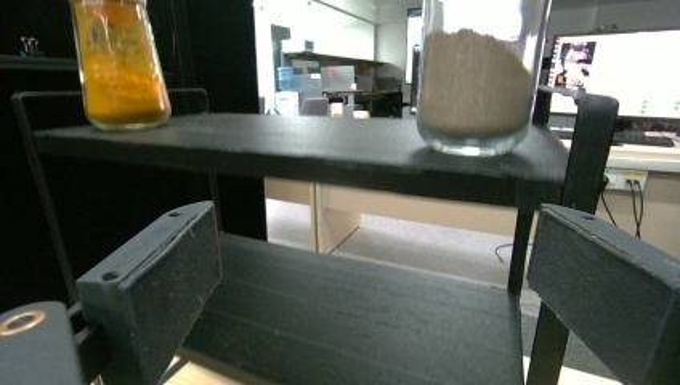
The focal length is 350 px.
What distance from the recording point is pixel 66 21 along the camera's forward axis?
3.633ft

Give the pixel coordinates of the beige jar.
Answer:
[480, 79]

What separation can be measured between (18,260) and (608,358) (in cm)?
140.5

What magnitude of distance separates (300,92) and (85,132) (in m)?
4.951

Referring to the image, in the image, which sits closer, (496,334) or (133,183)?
(496,334)

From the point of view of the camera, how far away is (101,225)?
44.02 inches

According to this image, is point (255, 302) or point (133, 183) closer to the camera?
point (255, 302)

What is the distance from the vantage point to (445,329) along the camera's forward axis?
28.3 centimetres

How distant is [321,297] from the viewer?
324mm

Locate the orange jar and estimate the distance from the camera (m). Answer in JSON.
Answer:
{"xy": [121, 64], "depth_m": 0.250}

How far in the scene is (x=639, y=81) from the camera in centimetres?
134.8

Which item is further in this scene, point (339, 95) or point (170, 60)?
point (339, 95)

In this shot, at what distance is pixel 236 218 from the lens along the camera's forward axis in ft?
5.194

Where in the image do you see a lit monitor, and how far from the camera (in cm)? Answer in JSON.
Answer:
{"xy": [616, 72], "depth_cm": 139.0}

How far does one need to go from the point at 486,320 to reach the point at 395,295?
8.0 cm

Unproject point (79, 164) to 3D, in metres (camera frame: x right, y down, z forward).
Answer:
(-0.794, -0.086, 1.056)

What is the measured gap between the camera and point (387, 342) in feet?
0.882

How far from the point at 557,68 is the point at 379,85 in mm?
4787

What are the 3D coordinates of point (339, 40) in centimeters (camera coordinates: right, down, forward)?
(-0.9, -259.9, 596.7)

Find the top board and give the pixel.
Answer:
[305,151]

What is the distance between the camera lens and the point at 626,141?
129.8cm
